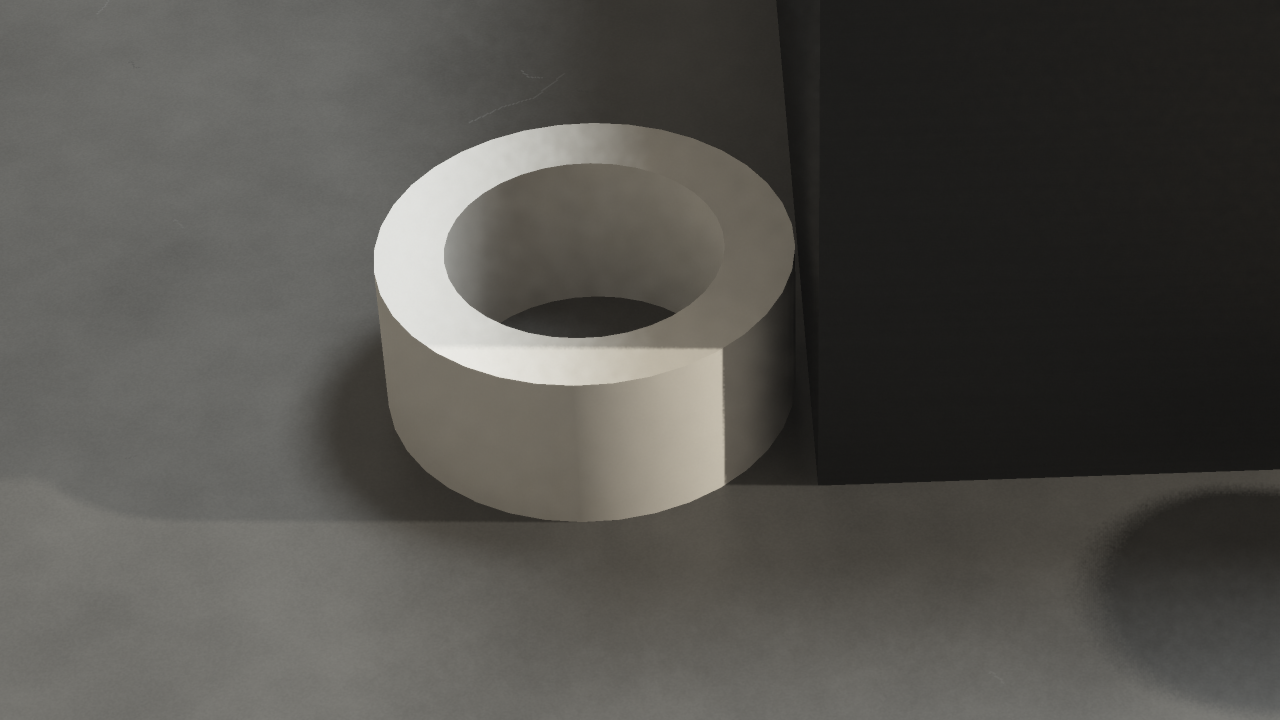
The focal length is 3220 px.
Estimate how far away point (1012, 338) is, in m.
0.833
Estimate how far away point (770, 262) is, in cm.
86.2
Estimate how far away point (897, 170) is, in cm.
79.7
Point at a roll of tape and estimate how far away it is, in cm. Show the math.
Location: (592, 394)
Endpoints: (380, 322), (794, 322)
Size in pixels = 794 − 380 = 414 px
Physical size ≈ 11.1 cm
Distance from the camera = focal length × physical size ÷ size in pixels = 3220 × 11.1 ÷ 414 = 86.3 cm
